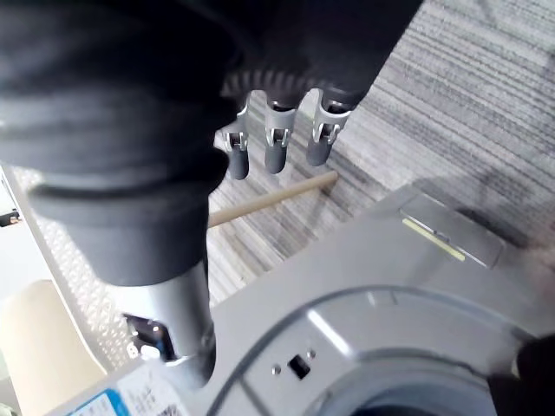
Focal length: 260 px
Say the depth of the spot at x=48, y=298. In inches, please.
26
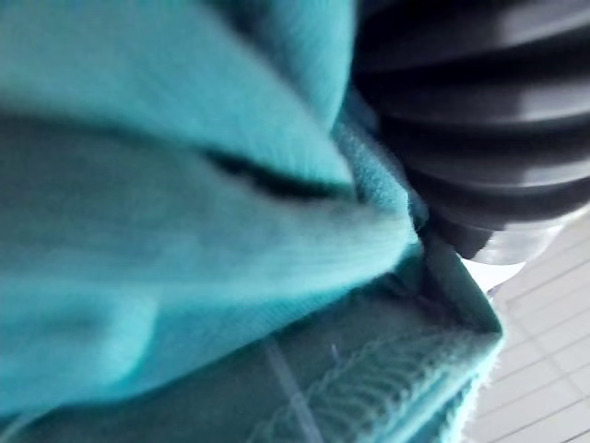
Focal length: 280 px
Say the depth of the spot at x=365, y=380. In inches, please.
2
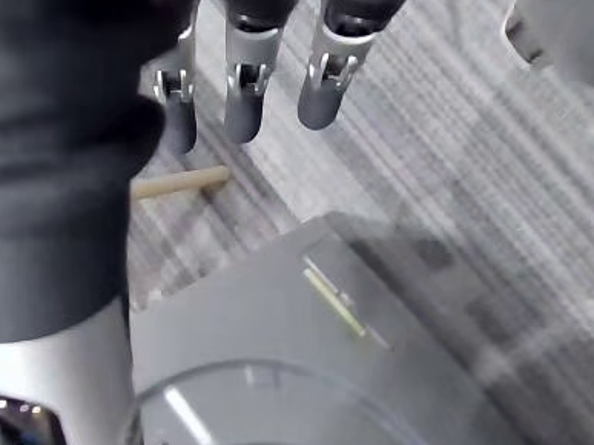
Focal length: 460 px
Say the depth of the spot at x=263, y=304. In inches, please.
19
